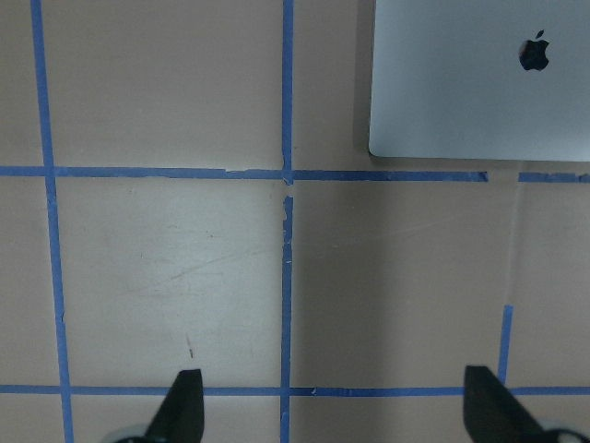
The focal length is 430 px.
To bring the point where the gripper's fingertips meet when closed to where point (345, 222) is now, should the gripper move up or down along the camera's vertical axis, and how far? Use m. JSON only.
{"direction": "up", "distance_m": 0.056}

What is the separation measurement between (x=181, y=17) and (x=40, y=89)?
0.156 m

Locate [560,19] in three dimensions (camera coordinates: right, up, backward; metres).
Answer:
(0.254, 0.194, -0.410)

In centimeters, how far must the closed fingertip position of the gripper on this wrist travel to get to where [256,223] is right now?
29.3

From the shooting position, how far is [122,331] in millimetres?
460

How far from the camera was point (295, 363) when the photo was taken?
0.469 metres

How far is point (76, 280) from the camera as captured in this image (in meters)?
0.449

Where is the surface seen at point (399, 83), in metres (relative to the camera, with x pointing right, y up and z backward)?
(0.098, 0.134, -0.417)

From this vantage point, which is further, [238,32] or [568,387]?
[568,387]

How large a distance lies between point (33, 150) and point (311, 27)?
302mm

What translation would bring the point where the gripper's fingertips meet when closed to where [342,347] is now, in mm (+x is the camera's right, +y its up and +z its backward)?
(36, -80, -307)

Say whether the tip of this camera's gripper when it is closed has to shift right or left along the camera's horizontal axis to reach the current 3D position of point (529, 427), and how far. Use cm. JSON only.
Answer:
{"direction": "right", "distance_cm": 4.8}

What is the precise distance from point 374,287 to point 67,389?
1.170 feet

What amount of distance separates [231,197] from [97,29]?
20.5 cm

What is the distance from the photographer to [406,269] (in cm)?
45.4

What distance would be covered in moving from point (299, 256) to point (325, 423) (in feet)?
0.646

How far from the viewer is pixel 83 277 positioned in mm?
449

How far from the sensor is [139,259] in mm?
447

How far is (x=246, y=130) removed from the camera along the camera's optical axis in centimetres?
42.7

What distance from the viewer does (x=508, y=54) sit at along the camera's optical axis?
414mm

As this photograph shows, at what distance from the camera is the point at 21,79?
41.5 centimetres

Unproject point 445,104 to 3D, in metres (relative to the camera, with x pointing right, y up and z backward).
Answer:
(0.145, 0.114, -0.421)

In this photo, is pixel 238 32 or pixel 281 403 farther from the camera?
pixel 281 403

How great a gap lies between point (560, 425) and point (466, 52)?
43.1 centimetres
